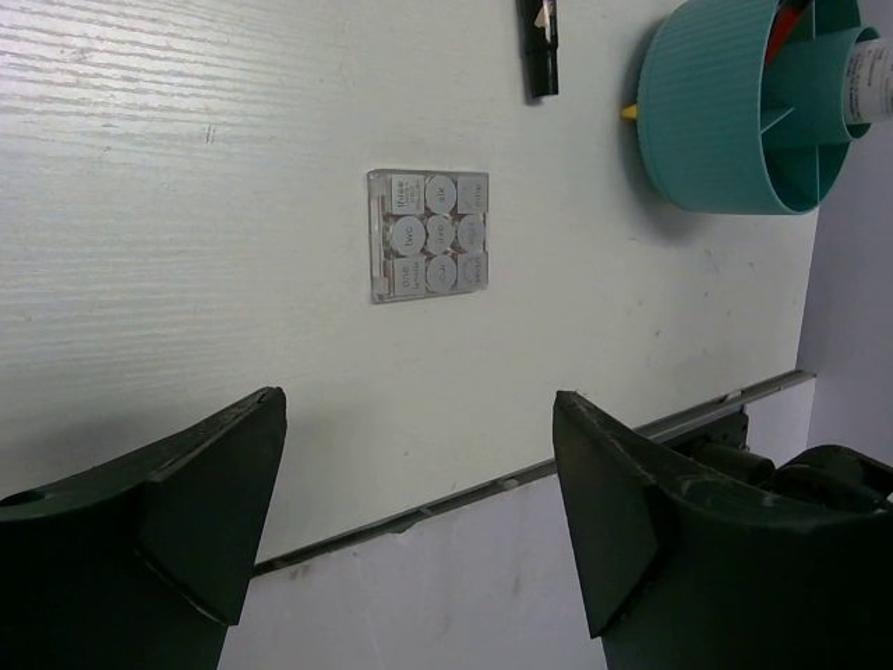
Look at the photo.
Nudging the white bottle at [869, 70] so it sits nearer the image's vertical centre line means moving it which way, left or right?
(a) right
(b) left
b

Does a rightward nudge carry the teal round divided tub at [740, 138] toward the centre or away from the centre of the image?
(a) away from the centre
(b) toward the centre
a

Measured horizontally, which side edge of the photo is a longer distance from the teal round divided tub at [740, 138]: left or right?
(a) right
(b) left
b

